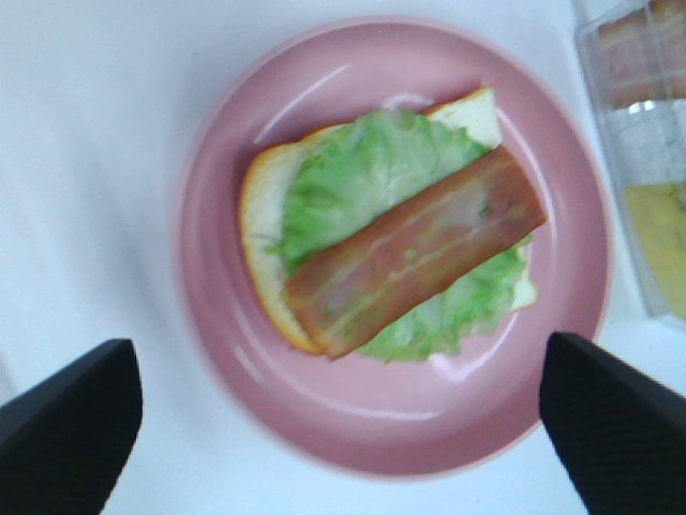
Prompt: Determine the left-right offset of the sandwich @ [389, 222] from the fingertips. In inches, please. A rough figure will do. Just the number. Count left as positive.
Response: -1

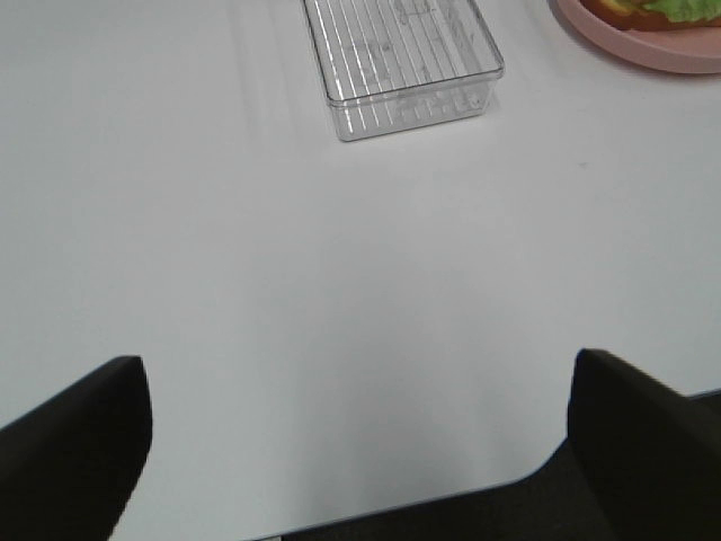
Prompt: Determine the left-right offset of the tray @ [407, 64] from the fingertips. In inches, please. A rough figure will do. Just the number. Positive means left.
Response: -2

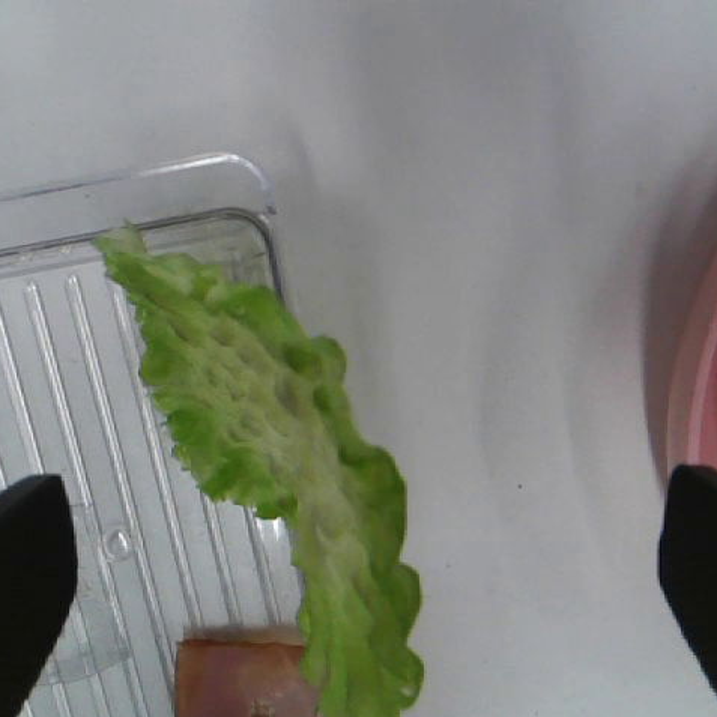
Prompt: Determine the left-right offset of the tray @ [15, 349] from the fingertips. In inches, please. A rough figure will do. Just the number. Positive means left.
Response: +4

